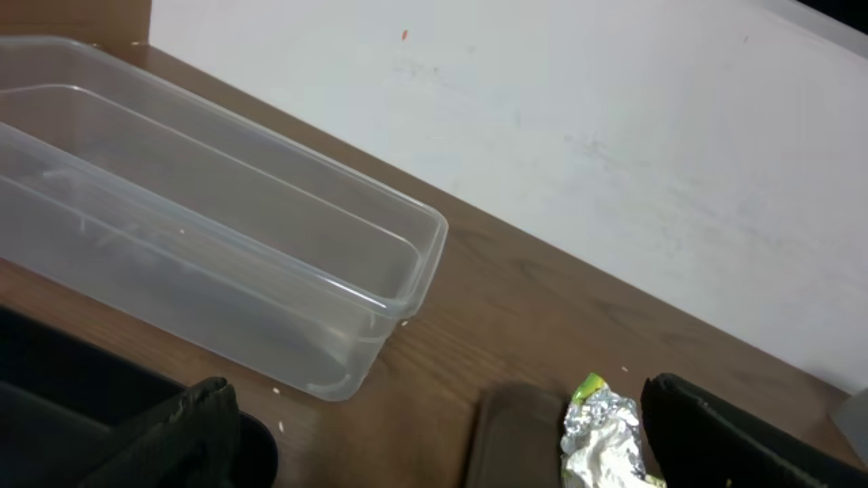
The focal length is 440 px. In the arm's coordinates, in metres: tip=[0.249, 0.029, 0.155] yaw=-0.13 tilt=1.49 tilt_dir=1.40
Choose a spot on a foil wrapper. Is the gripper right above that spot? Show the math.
Foil wrapper: pixel (601, 441)
Going straight down, the gripper lands: below the image
Gap right in the image ≈ 0.175 m
Gap up in the image ≈ 0.117 m
Image right, in the arm's axes = (cos(yaw), sin(yaw)) = (cos(-0.13), sin(-0.13)) = (0.992, -0.130)
Image up, in the arm's axes = (-sin(yaw), cos(yaw)) = (0.130, 0.992)
Move = gap right × image right + gap up × image up = 0.175 × (0.992, -0.130) + 0.117 × (0.130, 0.992) = (0.189, 0.093) m
Target = tip + move = (0.249, 0.029) + (0.189, 0.093) = (0.438, 0.122) m
Distance to move = √(0.189² + 0.093²) = 0.211 m
Lined up (within 0.02 m)? 0.211 ≥ 0.02, so no
